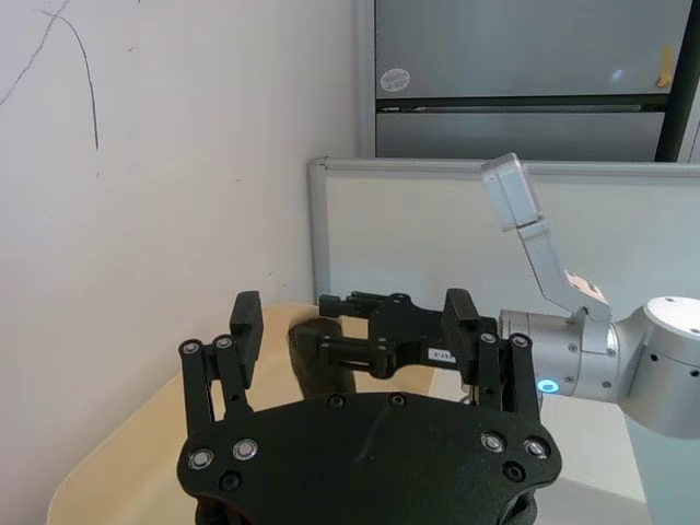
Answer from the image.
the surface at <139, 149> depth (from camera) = 434 mm
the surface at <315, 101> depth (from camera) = 809 mm
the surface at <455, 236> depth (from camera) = 766 mm
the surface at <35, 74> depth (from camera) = 328 mm
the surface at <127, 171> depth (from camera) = 423 mm
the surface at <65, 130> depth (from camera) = 356 mm
